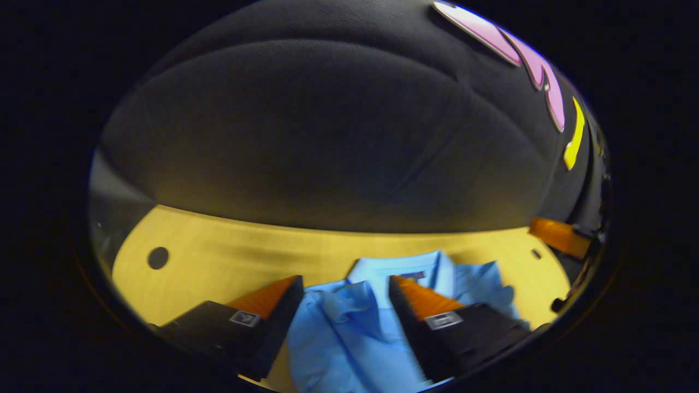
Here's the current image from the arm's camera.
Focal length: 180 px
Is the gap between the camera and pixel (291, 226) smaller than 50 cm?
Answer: yes
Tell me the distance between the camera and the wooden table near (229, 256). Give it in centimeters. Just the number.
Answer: 17.0
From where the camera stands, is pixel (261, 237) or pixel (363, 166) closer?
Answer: pixel (363, 166)
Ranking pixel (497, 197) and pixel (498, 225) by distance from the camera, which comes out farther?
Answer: pixel (498, 225)
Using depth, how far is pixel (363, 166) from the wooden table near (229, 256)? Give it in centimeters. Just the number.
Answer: 20.0
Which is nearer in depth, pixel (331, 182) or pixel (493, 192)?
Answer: pixel (331, 182)
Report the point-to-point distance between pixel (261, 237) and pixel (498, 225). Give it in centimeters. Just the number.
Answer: 46.0
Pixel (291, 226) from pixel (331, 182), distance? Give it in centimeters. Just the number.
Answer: 11.4
